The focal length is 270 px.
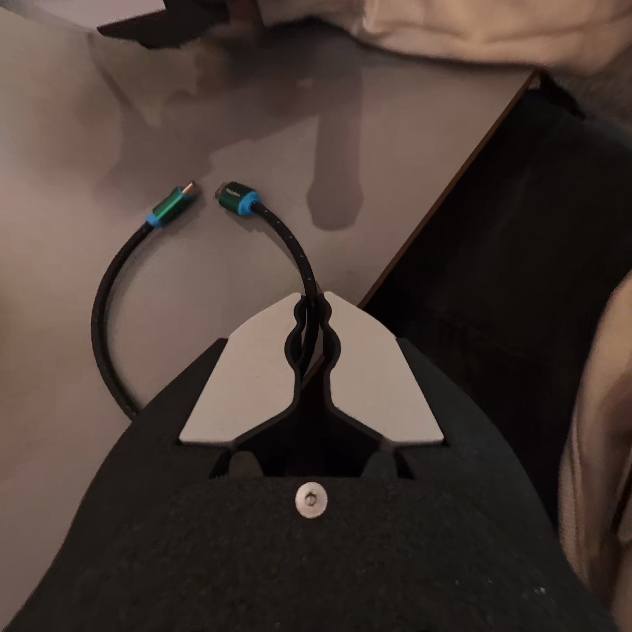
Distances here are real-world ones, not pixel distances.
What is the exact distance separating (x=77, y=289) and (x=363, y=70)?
267 millimetres

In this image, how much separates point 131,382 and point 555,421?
29.0cm

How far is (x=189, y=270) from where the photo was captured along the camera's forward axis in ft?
0.62

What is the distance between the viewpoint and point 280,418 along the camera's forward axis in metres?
0.07

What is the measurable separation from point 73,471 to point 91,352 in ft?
0.26

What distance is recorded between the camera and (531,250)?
0.694ft

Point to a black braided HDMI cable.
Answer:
(294,246)

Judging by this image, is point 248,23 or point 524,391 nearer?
point 524,391

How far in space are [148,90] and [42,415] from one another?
268 mm

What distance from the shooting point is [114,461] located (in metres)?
0.06

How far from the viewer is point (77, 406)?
0.18m

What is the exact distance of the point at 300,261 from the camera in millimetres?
159

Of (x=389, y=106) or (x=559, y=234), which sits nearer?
(x=389, y=106)

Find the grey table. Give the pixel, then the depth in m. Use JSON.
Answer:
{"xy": [68, 137], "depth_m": 0.229}

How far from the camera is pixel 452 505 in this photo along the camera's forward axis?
0.158 ft

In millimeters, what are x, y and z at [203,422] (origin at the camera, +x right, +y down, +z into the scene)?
(-28, 27, 67)

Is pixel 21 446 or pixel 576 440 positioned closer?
pixel 576 440

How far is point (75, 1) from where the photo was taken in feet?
0.45

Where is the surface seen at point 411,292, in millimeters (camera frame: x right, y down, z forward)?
(80, -19, 221)
